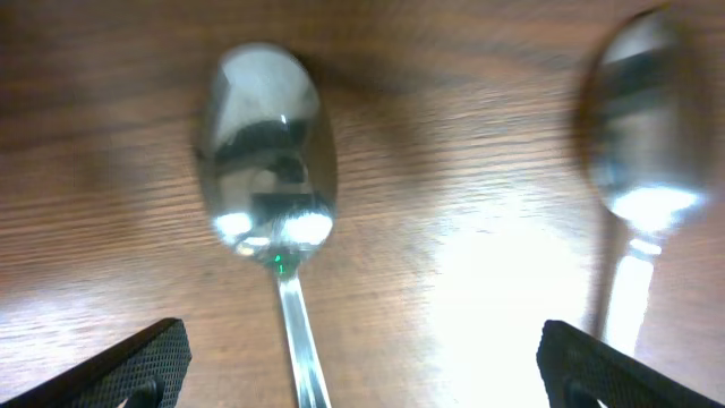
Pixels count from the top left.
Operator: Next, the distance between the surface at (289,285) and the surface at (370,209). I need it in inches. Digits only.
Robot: 1.7
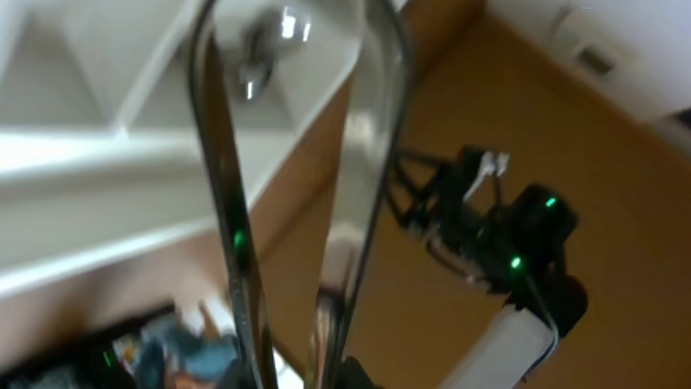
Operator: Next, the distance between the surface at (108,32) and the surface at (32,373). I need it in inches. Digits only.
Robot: 16.7
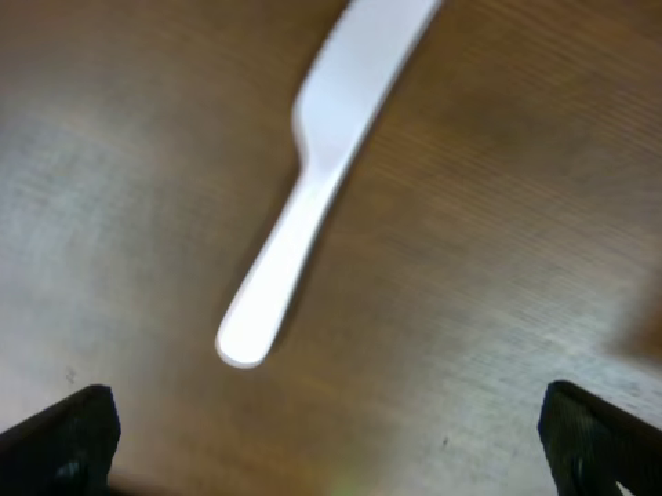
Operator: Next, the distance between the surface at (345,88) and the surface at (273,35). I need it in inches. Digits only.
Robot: 1.0
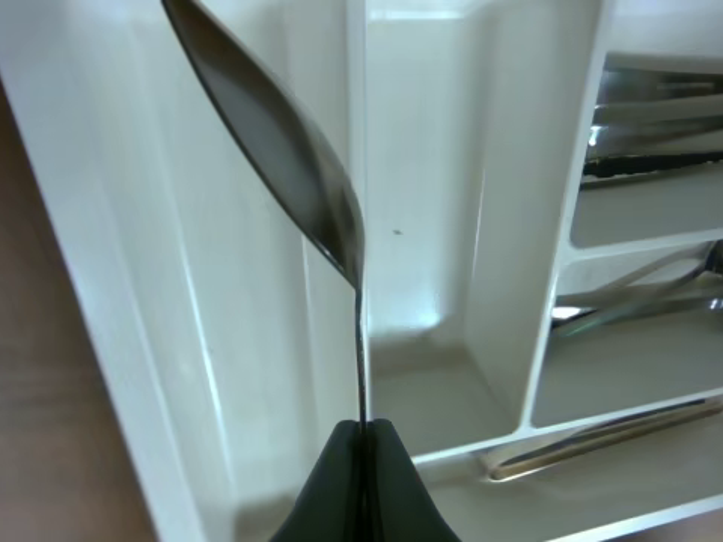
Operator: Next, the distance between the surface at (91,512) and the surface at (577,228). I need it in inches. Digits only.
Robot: 11.2
